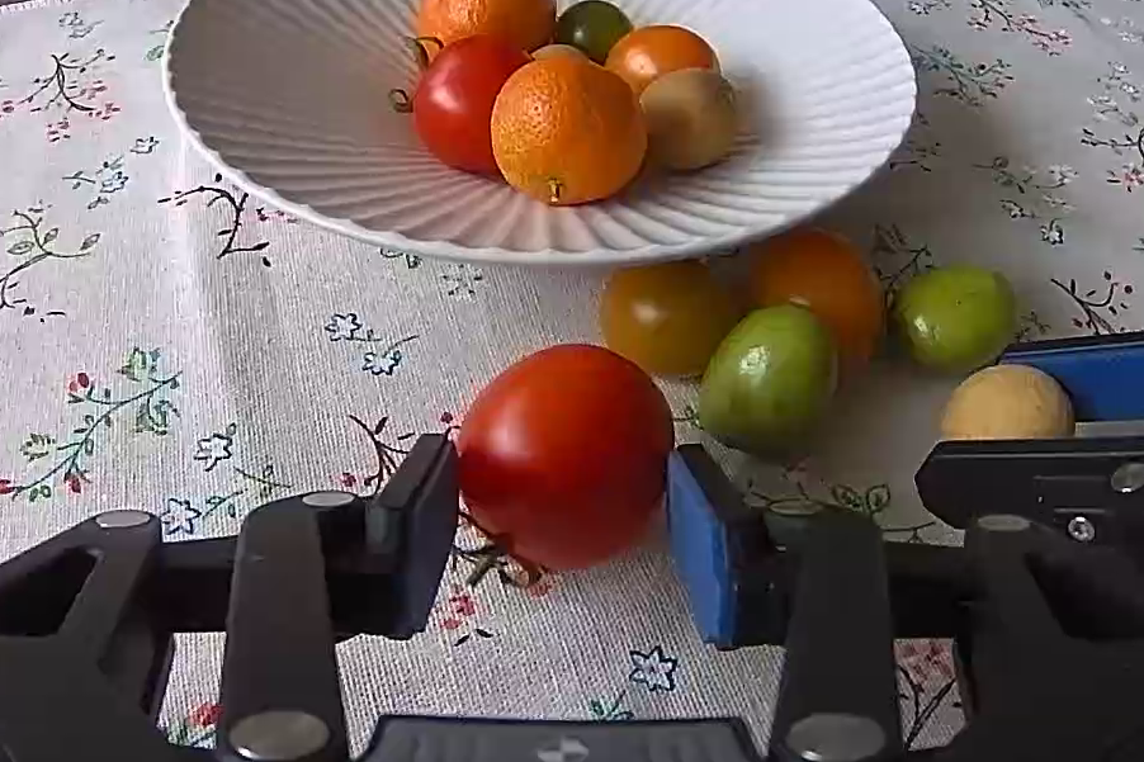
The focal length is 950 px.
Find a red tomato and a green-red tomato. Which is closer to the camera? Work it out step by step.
Red tomato: at (567, 455), depth ≈ 14.0 cm
Green-red tomato: at (770, 375), depth ≈ 17.8 cm
Compare the depths: 14.0 < 17.8
Closer: red tomato
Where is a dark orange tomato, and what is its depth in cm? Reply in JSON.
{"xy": [669, 316], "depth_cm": 20.0}
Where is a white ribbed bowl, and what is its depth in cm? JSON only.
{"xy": [286, 88], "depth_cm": 24.6}
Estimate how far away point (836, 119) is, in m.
0.238
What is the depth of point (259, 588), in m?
0.083
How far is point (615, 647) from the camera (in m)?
0.159
